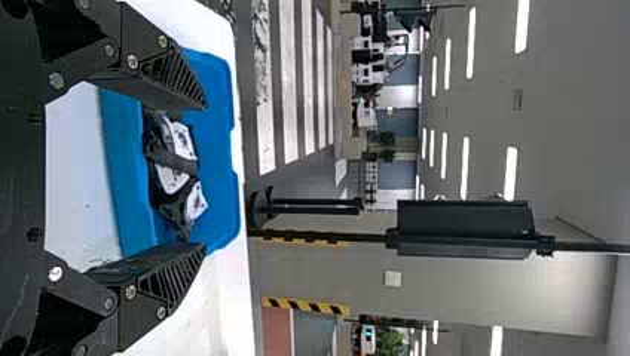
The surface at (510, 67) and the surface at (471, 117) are 172 centimeters apart.
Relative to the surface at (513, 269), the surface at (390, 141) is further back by 828 centimeters.
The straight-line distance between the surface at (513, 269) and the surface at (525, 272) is 8 centimeters.
